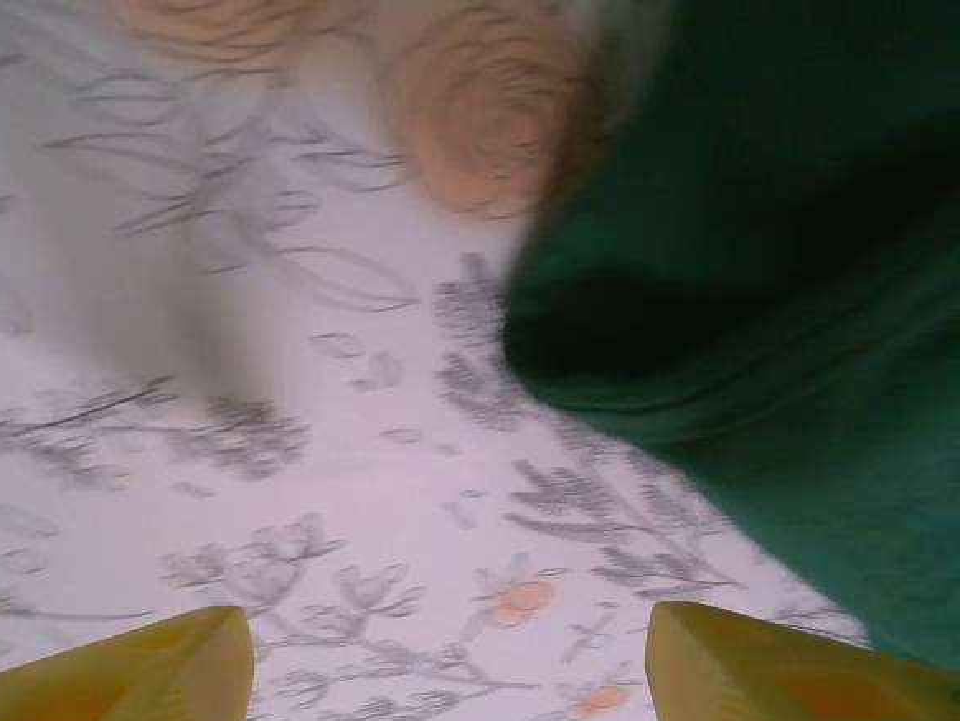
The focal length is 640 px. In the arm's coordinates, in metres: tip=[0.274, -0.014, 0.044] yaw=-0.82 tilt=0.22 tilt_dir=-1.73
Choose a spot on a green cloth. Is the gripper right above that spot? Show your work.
Green cloth: at (738, 301)
Where the gripper would land: (423, 480)
Gap right in the image ≈ 0.045 m
Gap up in the image ≈ 0.040 m
Image right, in the arm's axes = (cos(yaw), sin(yaw)) = (cos(-0.82), sin(-0.82)) = (0.682, -0.731)
Image up, in the arm's axes = (-sin(yaw), cos(yaw)) = (0.731, 0.682)
Move = gap right × image right + gap up × image up = 0.045 × (0.682, -0.731) + 0.040 × (0.731, 0.682) = (0.060, -0.006) m
Target = tip + move = (0.274, -0.014) + (0.060, -0.006) = (0.334, -0.020) m
Distance to move = √(0.060² + (-0.006)²) = 0.060 m
Lined up (within 0.02 m)? 0.060 ≥ 0.02, so no
